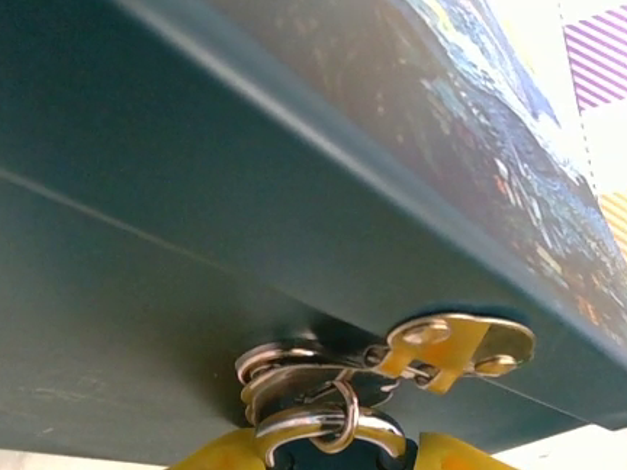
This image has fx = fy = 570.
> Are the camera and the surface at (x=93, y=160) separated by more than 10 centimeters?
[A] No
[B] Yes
[A] No
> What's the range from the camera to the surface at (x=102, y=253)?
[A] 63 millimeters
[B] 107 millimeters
[A] 63 millimeters
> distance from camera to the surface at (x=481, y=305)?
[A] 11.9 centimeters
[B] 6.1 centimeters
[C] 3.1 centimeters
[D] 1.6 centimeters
[B] 6.1 centimeters
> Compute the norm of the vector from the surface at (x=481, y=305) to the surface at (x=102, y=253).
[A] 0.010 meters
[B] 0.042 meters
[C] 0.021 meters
[B] 0.042 meters
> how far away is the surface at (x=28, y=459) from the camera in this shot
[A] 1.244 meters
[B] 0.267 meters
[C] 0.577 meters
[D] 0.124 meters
[D] 0.124 meters
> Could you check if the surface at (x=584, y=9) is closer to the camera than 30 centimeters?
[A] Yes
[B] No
[B] No
